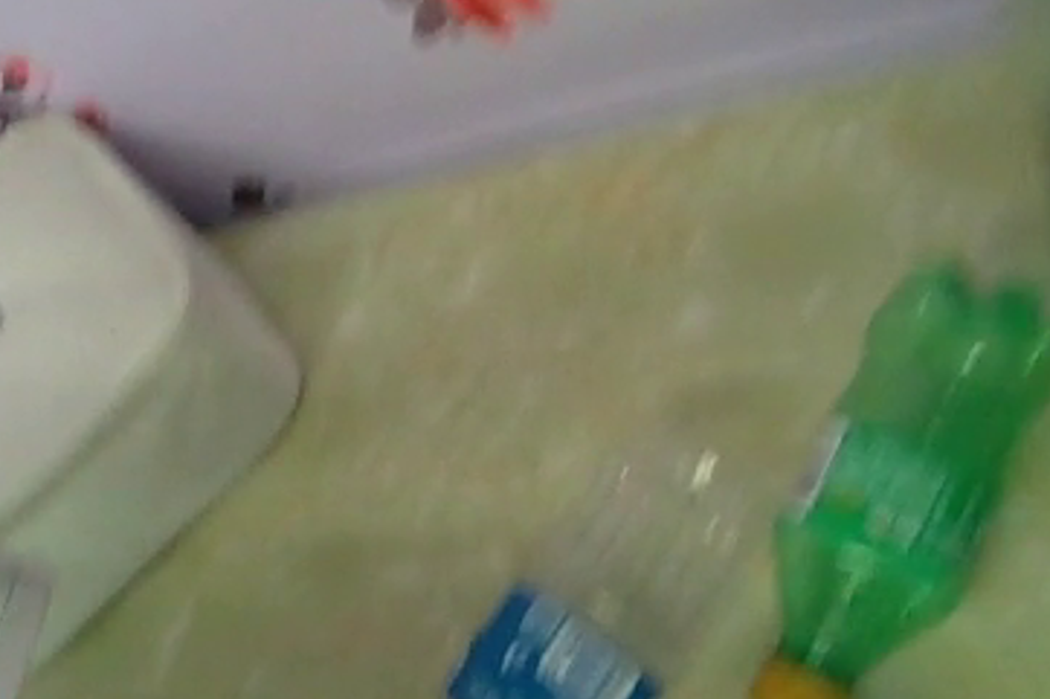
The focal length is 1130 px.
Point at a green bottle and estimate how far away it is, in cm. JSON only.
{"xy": [886, 523], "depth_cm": 34.2}
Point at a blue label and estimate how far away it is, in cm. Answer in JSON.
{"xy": [543, 683], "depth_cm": 35.7}
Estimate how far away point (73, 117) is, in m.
0.657
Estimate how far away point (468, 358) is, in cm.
52.9
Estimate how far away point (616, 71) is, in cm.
57.3
